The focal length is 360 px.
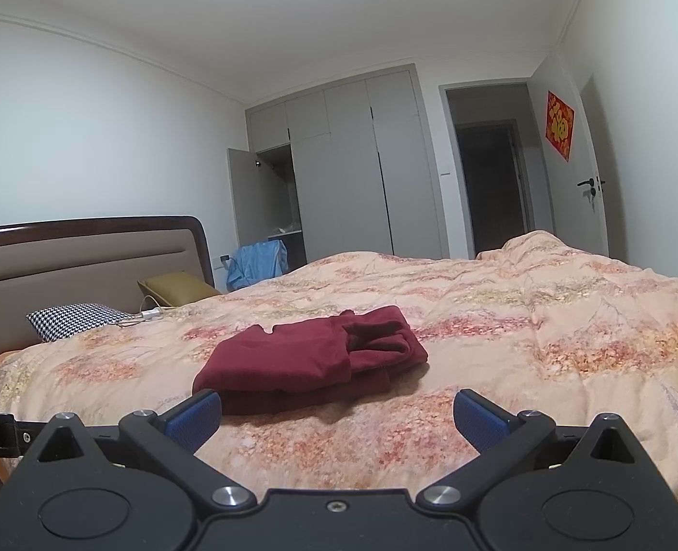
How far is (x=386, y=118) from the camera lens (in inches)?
119.69

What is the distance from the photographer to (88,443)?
6.2 centimetres

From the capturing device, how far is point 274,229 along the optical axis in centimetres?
374.7

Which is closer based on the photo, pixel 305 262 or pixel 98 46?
pixel 98 46

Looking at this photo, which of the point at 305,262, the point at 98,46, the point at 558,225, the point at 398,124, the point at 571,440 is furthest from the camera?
the point at 305,262

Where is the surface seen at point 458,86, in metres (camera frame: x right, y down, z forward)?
(1.069, -1.728, 2.819)

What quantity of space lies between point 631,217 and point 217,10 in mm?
3378

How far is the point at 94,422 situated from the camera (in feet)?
1.149

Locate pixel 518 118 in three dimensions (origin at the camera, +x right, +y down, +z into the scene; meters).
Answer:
(2.170, -1.961, 3.721)

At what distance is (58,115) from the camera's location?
4.988ft

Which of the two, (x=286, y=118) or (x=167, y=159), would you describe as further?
(x=286, y=118)

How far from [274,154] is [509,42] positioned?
2632 mm

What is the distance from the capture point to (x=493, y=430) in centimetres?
9.4

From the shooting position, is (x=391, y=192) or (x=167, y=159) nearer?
(x=167, y=159)

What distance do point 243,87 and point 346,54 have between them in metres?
1.136

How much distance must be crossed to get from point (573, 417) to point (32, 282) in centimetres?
186.1

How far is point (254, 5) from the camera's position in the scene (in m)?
2.136

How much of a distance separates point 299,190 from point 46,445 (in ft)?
11.331

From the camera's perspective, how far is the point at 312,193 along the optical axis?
3.344 meters

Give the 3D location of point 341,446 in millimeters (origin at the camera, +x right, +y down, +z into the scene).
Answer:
(2, 138, 270)

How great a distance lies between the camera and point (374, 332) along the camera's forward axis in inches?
15.65

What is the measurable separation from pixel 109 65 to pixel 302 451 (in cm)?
279.9

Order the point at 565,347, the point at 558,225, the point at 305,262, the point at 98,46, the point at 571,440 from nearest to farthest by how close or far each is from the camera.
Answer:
the point at 571,440 → the point at 565,347 → the point at 98,46 → the point at 558,225 → the point at 305,262
